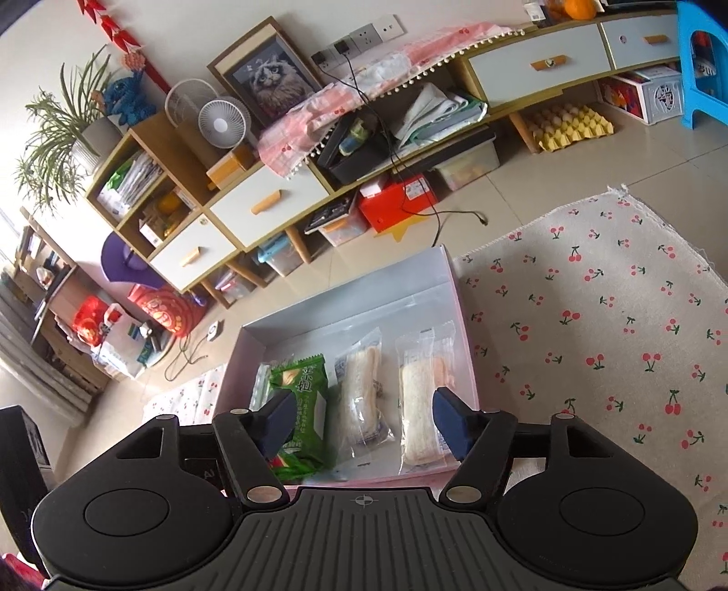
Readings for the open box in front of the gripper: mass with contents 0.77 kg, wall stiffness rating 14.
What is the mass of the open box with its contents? 0.77 kg
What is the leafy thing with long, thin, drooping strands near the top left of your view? A potted plant
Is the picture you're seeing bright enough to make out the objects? Yes, the room is well lit and the objects are easy to make out.
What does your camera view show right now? A tilted view of a room where a black gripper is held over an open box of packaged items on a patterned cloth, with a low cabinet, a plant and other household things behind.
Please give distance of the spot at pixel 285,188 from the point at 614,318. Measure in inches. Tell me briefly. Roughly 37.6 inches in a straight line.
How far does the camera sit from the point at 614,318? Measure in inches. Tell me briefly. Estimated at 8.0 inches.
